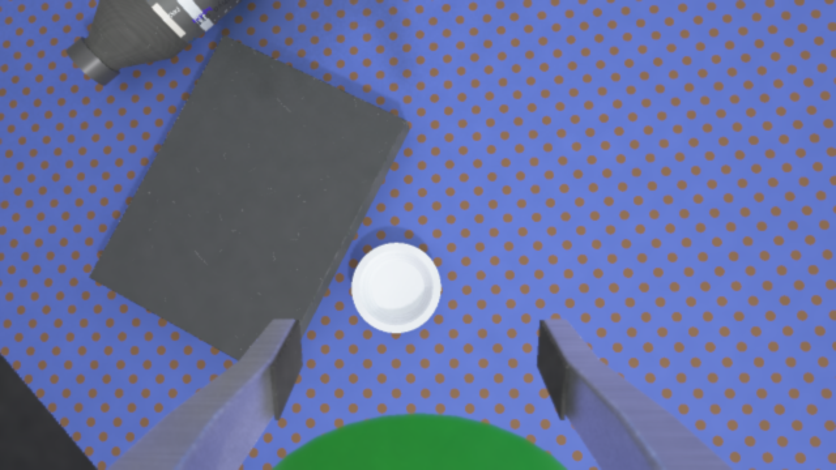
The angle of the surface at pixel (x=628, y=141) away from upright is 90 deg.
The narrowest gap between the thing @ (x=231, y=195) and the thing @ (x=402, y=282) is 1.4 centimeters.
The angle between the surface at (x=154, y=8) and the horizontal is 40 deg.
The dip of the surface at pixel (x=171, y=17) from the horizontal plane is 60 deg.
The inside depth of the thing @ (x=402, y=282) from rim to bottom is 1.1 centimeters.
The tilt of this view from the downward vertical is 8 deg.
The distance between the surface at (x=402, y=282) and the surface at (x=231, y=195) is 12.7 centimeters.
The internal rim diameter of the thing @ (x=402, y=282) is 4.8 centimeters.
